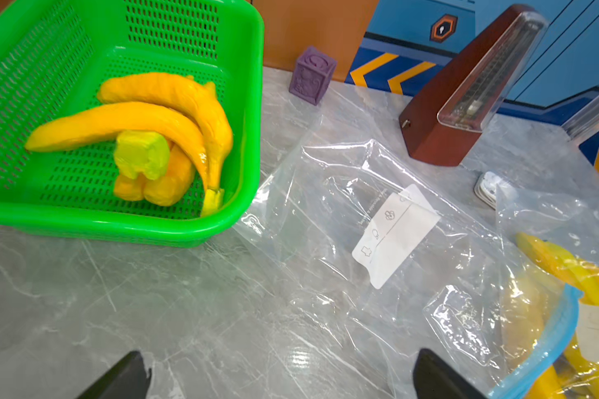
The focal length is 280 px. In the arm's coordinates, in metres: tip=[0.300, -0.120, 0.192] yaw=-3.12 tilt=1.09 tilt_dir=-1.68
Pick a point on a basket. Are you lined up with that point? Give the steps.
Basket: at (252, 93)
Going straight down, the gripper lands at: (231, 394)
Offset right in the image ≈ -0.013 m (measured parallel to the ground, though from here the point appears right of the landing spot)
Offset up in the image ≈ 0.254 m
Image right, in the arm's axes = (cos(yaw), sin(yaw)) = (cos(-3.12), sin(-3.12)) = (-1.000, -0.022)
Image up, in the arm's axes = (-sin(yaw), cos(yaw)) = (0.022, -1.000)
Move = offset right × image right + offset up × image up = -0.013 × (-1.000, -0.022) + 0.254 × (0.022, -1.000) = (0.019, -0.254) m
Goal = tip + move = (0.300, -0.120) + (0.019, -0.254) = (0.319, -0.374) m
Distance to move = √(0.019² + (-0.254)²) = 0.255 m
Lined up (within 0.02 m)? 0.255 ≥ 0.02, so no
